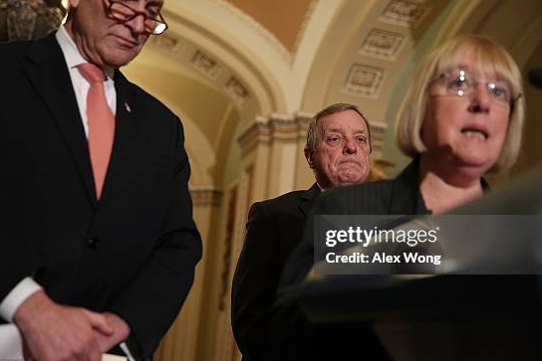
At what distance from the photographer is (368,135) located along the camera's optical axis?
7.47 ft

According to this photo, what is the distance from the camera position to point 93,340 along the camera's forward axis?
4.94 feet

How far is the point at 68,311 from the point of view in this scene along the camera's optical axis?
1507 millimetres

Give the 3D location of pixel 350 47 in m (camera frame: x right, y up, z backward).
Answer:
(1.00, 1.69, -9.44)

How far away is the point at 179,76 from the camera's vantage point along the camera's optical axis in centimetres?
1280

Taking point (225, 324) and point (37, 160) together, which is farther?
point (225, 324)

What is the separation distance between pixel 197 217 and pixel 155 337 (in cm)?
1244

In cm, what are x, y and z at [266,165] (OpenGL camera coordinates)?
(-6, 20, -1005)

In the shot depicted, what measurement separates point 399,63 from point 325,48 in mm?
966

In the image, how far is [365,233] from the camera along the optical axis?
1.39 metres

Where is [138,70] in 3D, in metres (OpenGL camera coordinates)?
(-2.23, 1.87, -12.59)

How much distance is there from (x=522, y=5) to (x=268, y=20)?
11.2ft

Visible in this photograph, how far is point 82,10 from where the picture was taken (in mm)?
1803

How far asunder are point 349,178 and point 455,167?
27.3 inches

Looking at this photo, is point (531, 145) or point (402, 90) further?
point (402, 90)

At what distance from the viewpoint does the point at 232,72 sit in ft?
34.5

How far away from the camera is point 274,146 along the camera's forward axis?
9891mm

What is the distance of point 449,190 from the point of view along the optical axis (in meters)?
1.42

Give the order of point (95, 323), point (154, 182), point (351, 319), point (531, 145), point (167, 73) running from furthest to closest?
point (167, 73) → point (531, 145) → point (154, 182) → point (95, 323) → point (351, 319)

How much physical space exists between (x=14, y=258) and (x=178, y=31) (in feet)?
29.3

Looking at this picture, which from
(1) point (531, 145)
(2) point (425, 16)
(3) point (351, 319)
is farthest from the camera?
(2) point (425, 16)

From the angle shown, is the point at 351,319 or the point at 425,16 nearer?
the point at 351,319

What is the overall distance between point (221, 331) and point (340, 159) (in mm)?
8779
